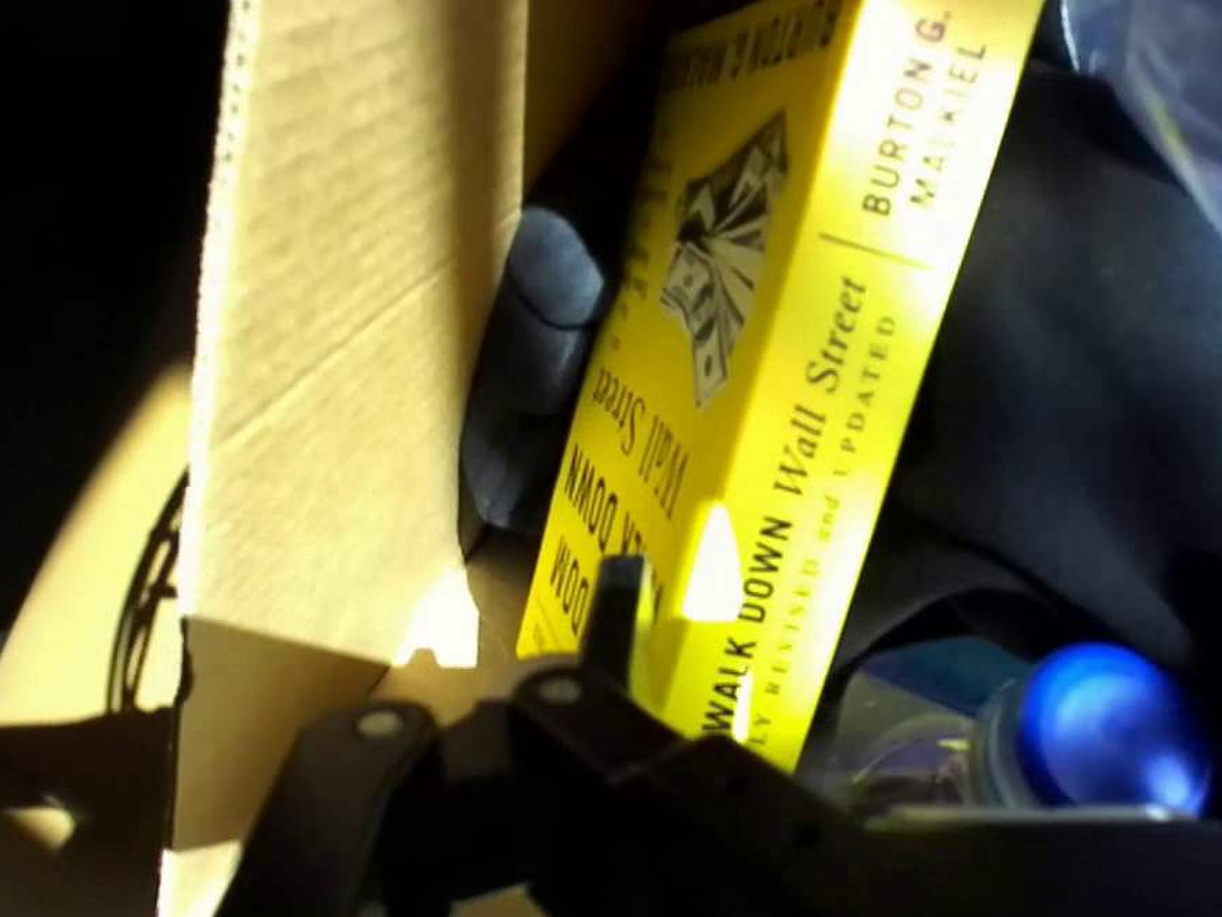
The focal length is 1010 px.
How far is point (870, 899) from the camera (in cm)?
7.5
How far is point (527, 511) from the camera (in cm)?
32.0
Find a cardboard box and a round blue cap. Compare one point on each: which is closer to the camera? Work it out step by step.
Cardboard box: at (51, 825), depth: about 73.7 cm
Round blue cap: at (1107, 737), depth: about 15.5 cm
Comparison: 15.5 < 73.7
Answer: round blue cap
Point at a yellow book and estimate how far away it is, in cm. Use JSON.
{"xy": [838, 98], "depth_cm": 17.0}
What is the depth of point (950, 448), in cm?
17.8
